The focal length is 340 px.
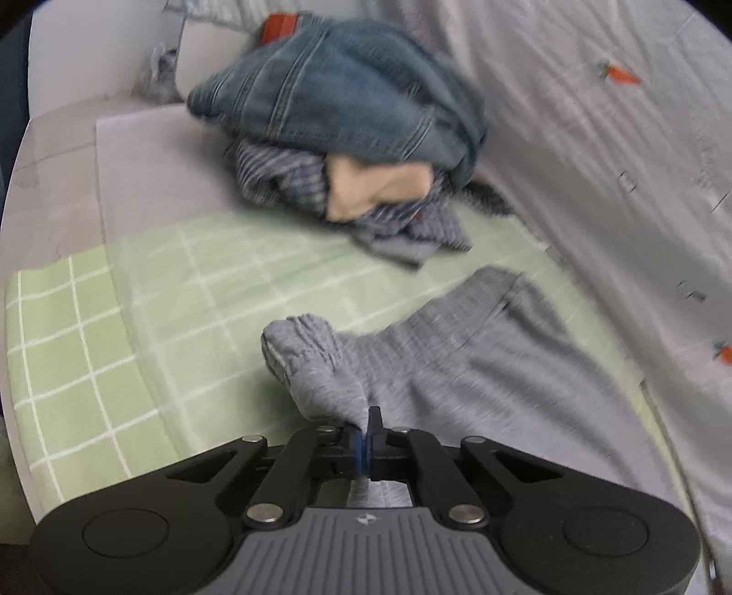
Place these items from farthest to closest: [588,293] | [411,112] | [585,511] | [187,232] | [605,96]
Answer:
[588,293], [605,96], [411,112], [187,232], [585,511]

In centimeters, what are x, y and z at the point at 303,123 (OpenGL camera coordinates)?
(-5.1, 17.2, -23.9)

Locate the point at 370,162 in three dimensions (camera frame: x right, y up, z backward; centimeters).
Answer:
(0.4, 14.3, -26.1)

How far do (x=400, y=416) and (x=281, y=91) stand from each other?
0.275 meters

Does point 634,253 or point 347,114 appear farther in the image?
point 634,253

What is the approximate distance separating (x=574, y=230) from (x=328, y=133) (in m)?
0.419

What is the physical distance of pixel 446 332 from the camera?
0.266 meters

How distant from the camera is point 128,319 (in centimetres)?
18.2

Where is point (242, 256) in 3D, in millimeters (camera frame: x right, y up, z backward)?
(-94, 59, -243)

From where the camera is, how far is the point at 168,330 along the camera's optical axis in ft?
0.628

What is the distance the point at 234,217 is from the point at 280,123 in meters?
0.089

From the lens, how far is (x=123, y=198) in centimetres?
22.2

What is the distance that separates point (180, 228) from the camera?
23.3cm

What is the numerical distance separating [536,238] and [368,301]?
0.369 meters

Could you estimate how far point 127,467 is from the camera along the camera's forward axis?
142 mm

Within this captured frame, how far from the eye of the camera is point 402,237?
1.041 feet

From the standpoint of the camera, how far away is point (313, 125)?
0.786 feet

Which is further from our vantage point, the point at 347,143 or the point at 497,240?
the point at 497,240

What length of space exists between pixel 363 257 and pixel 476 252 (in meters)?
0.160

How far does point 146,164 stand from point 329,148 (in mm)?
182

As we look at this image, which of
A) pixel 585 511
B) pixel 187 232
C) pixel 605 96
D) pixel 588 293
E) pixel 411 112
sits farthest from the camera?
pixel 588 293

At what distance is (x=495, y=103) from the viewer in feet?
1.391
